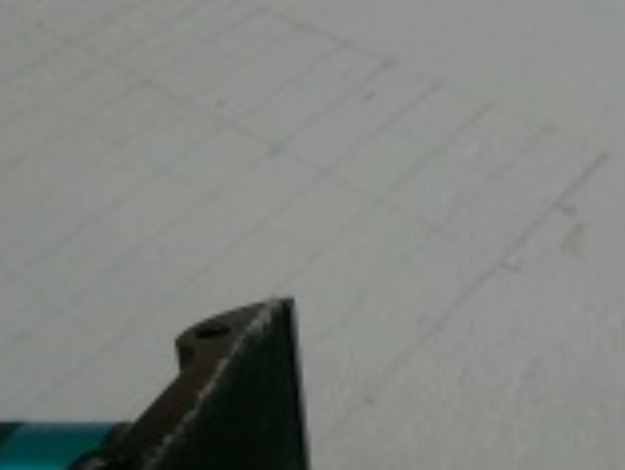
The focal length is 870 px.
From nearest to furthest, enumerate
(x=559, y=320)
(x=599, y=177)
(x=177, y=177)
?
(x=559, y=320) → (x=599, y=177) → (x=177, y=177)

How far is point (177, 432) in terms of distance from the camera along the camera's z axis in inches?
3.07

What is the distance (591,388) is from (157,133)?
0.495 ft

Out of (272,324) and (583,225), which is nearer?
(272,324)

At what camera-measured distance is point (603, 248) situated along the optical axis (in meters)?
0.201

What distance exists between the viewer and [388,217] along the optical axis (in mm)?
225

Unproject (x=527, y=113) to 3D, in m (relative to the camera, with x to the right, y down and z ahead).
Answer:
(0.061, -0.035, 0.243)

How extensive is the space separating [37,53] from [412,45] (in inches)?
4.83

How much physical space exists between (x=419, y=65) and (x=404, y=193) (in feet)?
0.186

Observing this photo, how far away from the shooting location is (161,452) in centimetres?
7.5

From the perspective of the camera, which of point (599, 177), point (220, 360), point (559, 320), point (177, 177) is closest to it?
point (220, 360)

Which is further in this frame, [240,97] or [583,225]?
[240,97]

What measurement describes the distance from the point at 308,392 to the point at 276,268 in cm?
3.9

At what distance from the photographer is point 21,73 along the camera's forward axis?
1.003 feet

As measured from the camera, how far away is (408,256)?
0.214 meters

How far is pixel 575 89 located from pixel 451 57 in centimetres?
4.1

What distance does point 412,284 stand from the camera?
0.206 m

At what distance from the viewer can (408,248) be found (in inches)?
8.47

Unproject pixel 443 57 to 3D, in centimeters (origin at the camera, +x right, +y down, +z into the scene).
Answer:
(4.1, -5.4, 26.9)

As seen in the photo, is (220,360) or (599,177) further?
(599,177)

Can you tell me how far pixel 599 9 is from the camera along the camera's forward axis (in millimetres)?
271

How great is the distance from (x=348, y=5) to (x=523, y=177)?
0.343 feet

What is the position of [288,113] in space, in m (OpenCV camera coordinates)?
(-0.005, -0.035, 0.264)
